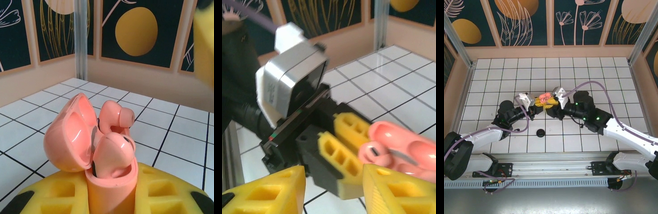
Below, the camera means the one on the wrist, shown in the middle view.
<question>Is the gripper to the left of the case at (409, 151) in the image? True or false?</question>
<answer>true</answer>
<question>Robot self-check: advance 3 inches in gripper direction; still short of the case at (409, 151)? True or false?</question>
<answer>false</answer>
